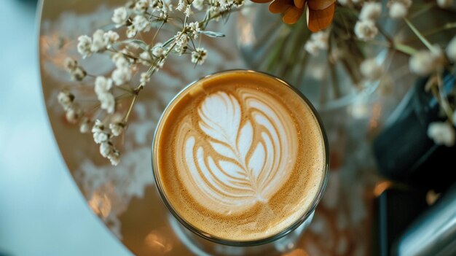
- the white baby's breath flower located at <426, 61> camera depth: 27 cm
- depth reading for the point at <312, 166>: 36 cm
- the point at <221, 123> observed depth: 37 cm
- the clear glass rim camera distance: 35 cm
- measured depth of the point at <450, 162>: 40 cm
- the point at <143, 159> camera depth: 41 cm
